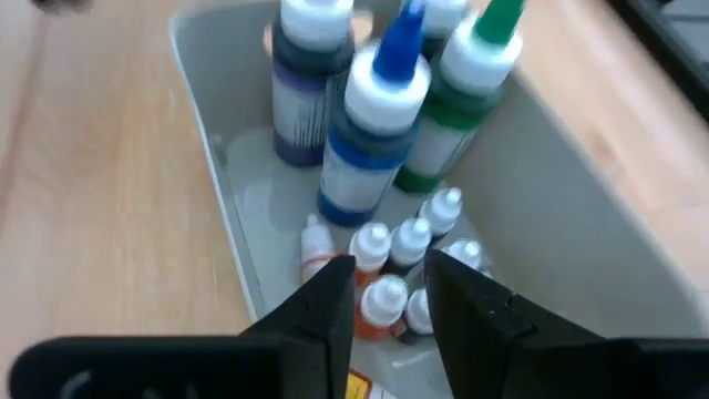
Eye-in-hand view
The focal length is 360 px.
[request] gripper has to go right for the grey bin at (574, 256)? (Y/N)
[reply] Y
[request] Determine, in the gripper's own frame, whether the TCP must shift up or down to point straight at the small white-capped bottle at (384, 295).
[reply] Down
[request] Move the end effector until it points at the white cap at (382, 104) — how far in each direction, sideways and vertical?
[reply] 0.2 centimeters left; 4.4 centimeters up
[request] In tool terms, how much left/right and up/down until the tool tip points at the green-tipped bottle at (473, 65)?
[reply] 3.4 centimeters right; 5.6 centimeters up
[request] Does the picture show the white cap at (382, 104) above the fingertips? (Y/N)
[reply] Y
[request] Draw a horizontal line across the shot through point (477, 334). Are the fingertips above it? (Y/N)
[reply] Y
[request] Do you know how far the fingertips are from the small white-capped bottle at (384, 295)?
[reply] Roughly 3.5 centimeters
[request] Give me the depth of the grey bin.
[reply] Roughly 15.0 centimeters
